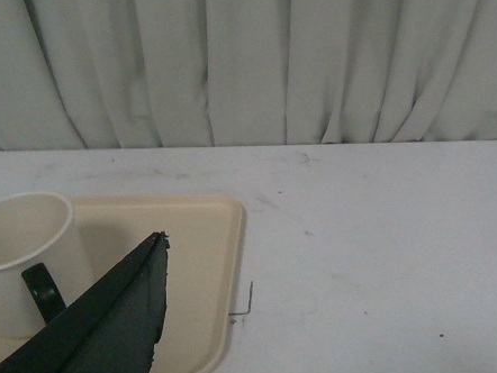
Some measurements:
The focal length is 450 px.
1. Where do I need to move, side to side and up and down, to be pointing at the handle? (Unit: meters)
0.196 meters to the left, 0.182 meters down.
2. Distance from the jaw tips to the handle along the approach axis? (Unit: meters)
0.150 meters.
